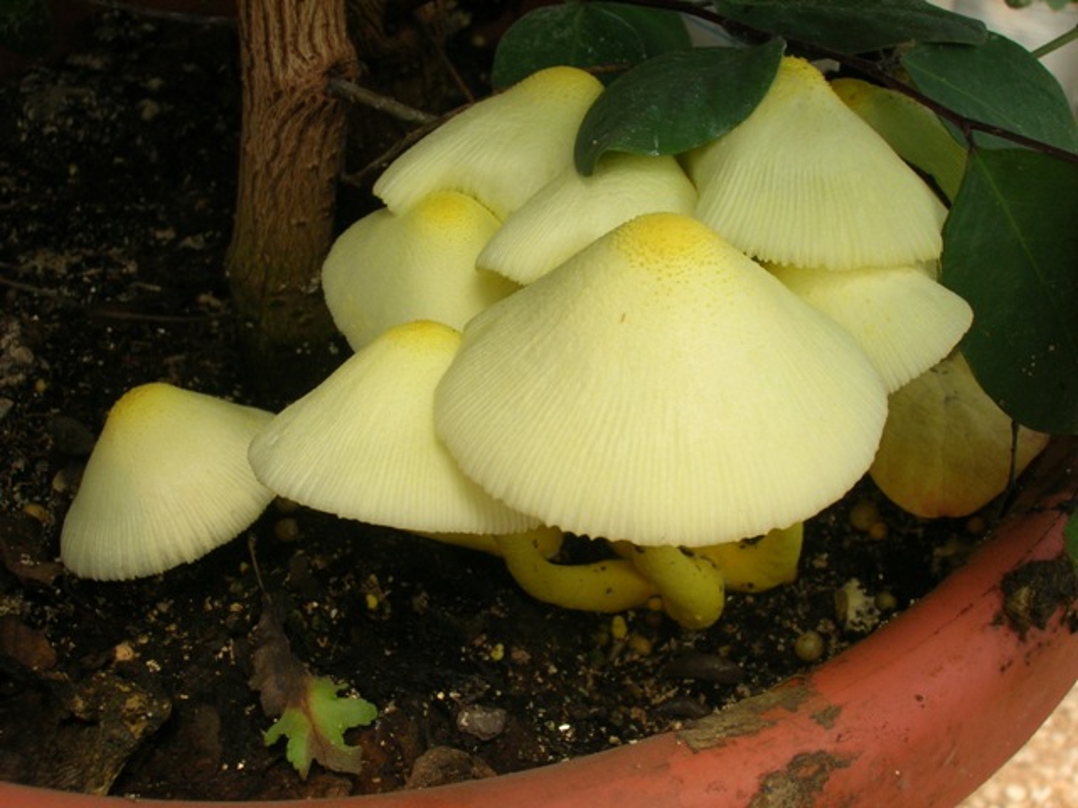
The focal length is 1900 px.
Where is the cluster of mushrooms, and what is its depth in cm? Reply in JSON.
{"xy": [593, 361], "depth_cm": 21.3}
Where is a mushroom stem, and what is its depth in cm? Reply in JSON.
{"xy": [571, 576], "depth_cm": 26.2}
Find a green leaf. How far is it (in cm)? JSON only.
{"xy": [677, 101], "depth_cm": 23.4}
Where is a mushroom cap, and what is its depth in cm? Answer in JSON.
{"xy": [661, 393], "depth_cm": 21.1}
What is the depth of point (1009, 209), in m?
0.235
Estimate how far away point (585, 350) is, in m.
0.214
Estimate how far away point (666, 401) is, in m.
0.211
